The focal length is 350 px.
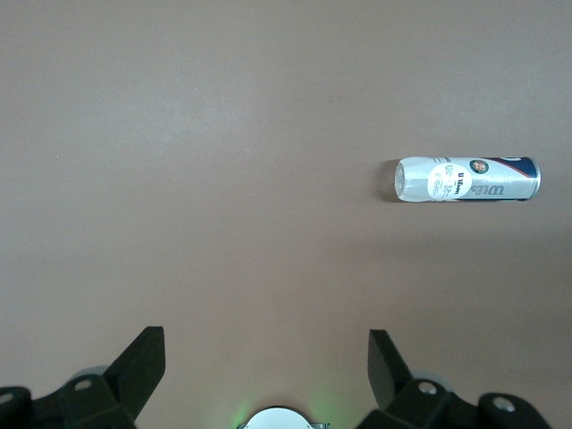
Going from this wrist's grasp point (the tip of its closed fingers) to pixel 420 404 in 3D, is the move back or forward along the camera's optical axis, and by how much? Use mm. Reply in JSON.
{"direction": "back", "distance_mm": 67}

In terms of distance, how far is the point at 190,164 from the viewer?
2.056 feet

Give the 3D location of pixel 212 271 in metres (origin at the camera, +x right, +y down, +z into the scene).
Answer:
(-0.147, 0.102, 0.665)

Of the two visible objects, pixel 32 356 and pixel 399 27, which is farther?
pixel 32 356

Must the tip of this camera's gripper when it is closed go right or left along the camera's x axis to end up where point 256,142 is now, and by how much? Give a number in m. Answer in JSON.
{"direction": "left", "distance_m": 0.046}

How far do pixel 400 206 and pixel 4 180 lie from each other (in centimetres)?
73.7

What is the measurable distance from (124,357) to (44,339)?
0.760 metres

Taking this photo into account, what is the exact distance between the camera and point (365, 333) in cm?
68.1

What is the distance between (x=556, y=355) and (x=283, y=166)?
65.0 centimetres

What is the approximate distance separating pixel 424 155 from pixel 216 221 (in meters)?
0.395

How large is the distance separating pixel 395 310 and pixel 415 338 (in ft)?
0.237

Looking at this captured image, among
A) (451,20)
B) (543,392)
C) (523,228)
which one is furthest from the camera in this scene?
(543,392)

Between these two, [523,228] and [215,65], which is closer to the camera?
[215,65]

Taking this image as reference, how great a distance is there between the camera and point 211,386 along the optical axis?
71.5 cm

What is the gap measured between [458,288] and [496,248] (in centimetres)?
10.0

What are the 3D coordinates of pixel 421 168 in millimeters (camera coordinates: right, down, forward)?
(212, -80, 553)

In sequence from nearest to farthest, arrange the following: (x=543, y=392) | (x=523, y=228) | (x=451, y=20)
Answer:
(x=451, y=20) < (x=523, y=228) < (x=543, y=392)

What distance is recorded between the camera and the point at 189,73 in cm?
59.6

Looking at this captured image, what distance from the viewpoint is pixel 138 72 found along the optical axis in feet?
1.963

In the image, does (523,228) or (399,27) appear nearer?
(399,27)

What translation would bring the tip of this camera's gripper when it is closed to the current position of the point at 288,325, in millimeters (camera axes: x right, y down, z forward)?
(9, 150, 519)

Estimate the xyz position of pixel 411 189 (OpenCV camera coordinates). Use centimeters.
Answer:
(19.7, -4.7, 55.6)

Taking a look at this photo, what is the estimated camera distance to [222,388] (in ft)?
2.348

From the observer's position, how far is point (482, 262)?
64.7cm

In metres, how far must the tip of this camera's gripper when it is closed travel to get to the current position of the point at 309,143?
0.492

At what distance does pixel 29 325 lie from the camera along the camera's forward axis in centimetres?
70.1

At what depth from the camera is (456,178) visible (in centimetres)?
54.6
